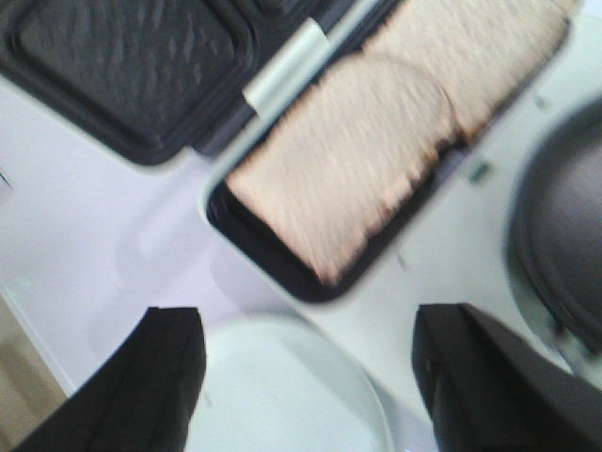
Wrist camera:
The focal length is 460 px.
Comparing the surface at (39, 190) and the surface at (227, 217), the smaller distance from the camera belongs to the surface at (227, 217).
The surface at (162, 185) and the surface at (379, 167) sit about 8.9 inches from each other.
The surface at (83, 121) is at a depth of 10.8 inches.
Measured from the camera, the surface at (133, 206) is 16.5 inches away.
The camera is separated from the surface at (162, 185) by 16.4 inches.
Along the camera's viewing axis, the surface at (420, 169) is 10.8 inches out.
